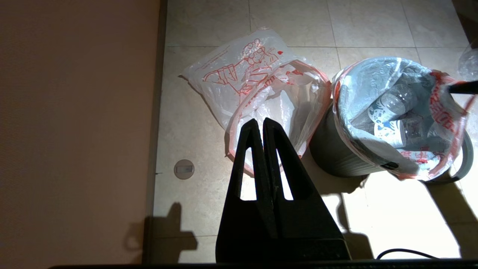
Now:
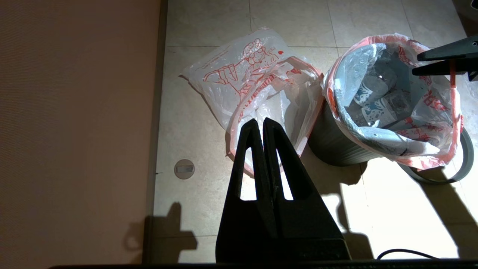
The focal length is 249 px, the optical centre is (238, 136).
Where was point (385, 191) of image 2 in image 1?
[384, 191]
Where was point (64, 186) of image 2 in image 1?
[64, 187]
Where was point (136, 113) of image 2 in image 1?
[136, 113]
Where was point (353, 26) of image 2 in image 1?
[352, 26]
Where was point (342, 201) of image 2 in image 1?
[342, 202]
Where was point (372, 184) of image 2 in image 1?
[372, 183]
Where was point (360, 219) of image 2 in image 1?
[360, 219]
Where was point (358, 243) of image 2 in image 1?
[358, 243]
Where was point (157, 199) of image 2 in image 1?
[157, 199]
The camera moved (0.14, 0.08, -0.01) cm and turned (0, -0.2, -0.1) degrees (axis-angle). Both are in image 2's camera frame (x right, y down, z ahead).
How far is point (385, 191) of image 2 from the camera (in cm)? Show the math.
In image 1: (384, 191)
Lens distortion: small
Corrected for the turn = (384, 191) rotated by (0, 0.2, 0.1) degrees = (385, 191)
Parallax in x = 385 − 385 = 0 px, too small to triangulate
Estimated depth ≈ 73.4 cm
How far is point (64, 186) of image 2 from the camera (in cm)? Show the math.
In image 1: (64, 187)
Lens distortion: small
Corrected for the turn = (64, 187) rotated by (0, 0.2, 0.1) degrees = (65, 187)
Parallax in x = 65 − 64 = 1 px, too small to triangulate
Estimated depth ≈ 33.2 cm
